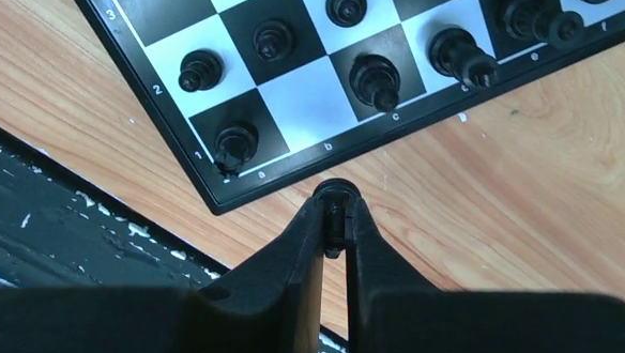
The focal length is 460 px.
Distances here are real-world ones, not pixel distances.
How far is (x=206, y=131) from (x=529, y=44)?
0.454 ft

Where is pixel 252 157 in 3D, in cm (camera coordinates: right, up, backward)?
(-2.5, 0.8, -19.6)

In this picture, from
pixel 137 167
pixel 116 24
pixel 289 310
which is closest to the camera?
pixel 289 310

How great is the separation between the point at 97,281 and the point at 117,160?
2.77 inches

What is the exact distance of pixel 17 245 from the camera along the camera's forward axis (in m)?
0.238

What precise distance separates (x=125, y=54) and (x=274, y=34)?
59mm

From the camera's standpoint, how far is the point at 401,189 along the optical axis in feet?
0.747

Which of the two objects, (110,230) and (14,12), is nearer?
(14,12)

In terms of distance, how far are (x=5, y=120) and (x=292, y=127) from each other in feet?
0.409

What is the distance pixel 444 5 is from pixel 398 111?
4.6 cm

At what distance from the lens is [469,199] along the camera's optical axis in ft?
0.758

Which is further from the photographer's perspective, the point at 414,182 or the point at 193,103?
the point at 414,182

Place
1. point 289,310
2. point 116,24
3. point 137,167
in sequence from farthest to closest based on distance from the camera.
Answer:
1. point 137,167
2. point 116,24
3. point 289,310

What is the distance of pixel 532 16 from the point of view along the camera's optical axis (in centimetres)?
15.9

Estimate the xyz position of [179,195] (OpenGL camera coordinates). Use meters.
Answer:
(-0.063, -0.008, -0.227)

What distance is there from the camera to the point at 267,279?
84mm

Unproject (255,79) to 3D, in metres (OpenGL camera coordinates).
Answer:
(-0.022, 0.039, -0.186)

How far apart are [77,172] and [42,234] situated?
0.040m

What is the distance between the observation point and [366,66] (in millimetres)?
177

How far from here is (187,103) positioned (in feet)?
0.623

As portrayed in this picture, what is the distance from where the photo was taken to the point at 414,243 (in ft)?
0.793

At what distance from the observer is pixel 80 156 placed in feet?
0.714
